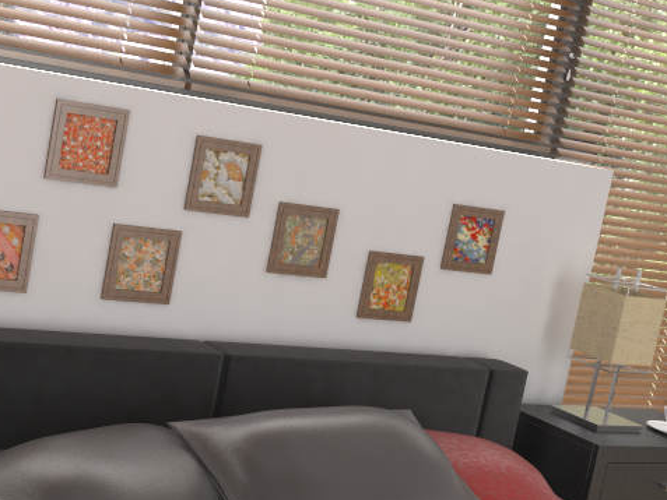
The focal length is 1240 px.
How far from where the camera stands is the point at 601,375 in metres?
4.72

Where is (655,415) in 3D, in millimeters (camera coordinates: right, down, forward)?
(1064, 554, 4305)

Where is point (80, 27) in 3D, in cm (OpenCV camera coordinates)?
(-68, -60, 328)

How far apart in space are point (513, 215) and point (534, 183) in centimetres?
12

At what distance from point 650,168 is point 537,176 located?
86 centimetres

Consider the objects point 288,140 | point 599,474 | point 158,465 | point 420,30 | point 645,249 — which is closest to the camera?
point 158,465

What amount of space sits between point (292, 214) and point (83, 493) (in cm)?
127

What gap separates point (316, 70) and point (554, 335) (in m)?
1.18

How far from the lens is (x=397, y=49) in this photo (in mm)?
3976

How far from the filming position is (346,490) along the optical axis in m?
2.70

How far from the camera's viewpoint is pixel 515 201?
12.9 feet

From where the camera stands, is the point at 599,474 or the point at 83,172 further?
the point at 599,474

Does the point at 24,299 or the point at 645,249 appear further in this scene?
the point at 645,249

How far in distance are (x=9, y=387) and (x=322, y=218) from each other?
41.8 inches

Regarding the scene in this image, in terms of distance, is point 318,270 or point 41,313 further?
point 318,270

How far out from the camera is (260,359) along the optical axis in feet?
10.7

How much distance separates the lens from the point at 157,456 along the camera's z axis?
8.62 ft

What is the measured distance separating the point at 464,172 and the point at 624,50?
1.09 meters

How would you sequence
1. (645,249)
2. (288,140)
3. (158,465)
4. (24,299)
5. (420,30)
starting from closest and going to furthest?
(158,465) → (24,299) → (288,140) → (420,30) → (645,249)

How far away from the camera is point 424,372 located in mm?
3601

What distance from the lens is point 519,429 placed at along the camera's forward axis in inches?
155

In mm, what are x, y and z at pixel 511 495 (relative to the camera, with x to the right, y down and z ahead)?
(428, 599, 3100)

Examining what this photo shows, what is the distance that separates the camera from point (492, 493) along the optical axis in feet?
10.1
